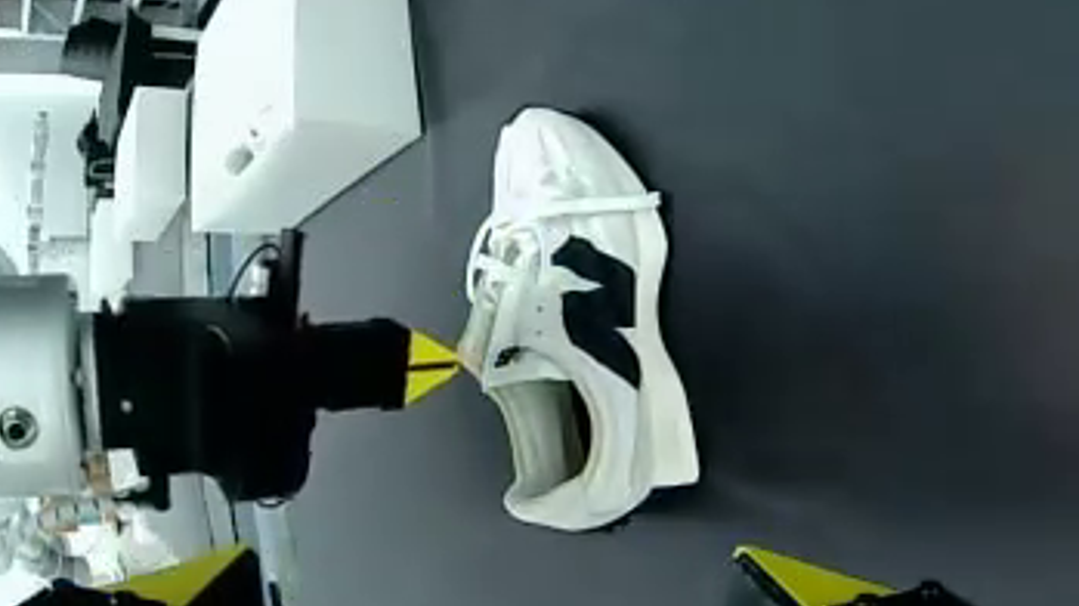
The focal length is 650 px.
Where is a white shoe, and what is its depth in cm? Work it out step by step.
Pixel: (564, 273)
Edges: (464, 332), (657, 305)
Span in the image = √((657 - 464)² + (332 - 305)²) = 195 px
True span ≈ 12.6 cm
Distance from the camera = focal length × true span / span in the image = 650 × 12.6 / 195 = 42.0 cm
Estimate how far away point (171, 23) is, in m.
4.115
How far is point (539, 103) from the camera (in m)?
0.504
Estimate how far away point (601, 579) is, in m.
0.471
